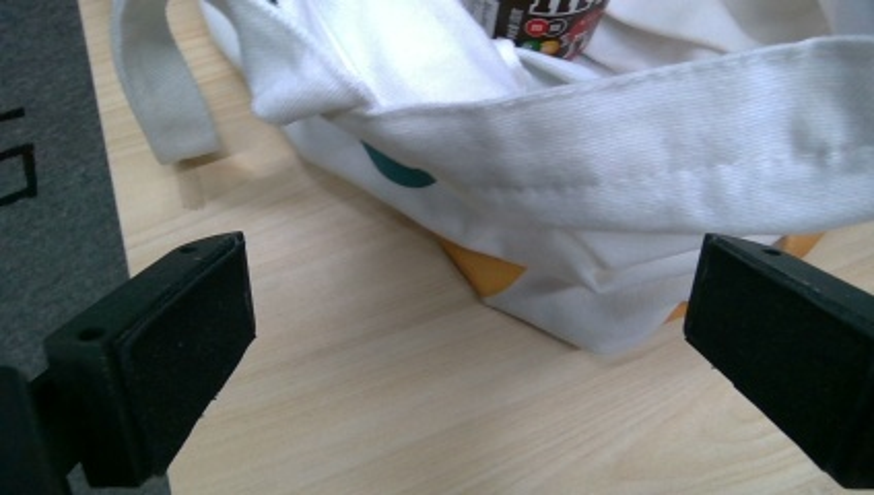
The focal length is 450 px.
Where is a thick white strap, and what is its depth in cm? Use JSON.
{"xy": [159, 85], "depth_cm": 15.4}
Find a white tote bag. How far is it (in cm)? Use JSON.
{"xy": [572, 166], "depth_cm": 10.3}
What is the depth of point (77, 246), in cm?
83.1
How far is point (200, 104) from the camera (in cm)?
16.5
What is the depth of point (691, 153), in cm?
10.0
